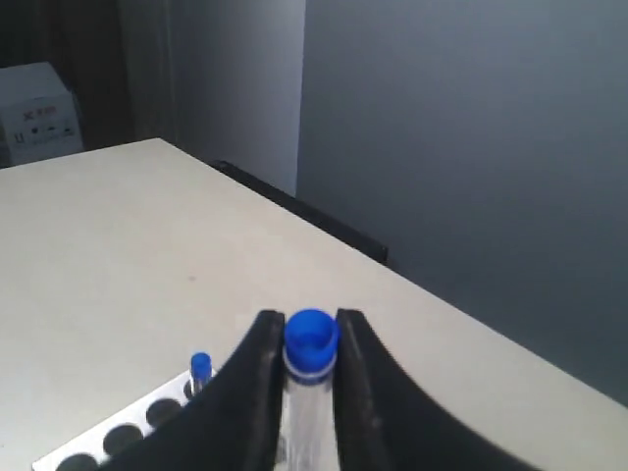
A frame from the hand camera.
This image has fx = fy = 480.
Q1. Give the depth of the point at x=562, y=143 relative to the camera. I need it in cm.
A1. 68.8 cm from the camera.

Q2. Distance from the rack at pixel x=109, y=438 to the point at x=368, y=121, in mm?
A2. Somewhere around 782 mm.

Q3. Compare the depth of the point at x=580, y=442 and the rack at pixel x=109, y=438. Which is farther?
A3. The point at x=580, y=442 sits farther back.

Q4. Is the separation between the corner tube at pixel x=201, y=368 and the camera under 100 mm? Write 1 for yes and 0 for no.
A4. 0

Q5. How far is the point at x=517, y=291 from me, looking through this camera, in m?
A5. I'd say 0.802 m.

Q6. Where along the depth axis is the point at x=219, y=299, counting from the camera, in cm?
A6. It's roughly 51.9 cm from the lens.

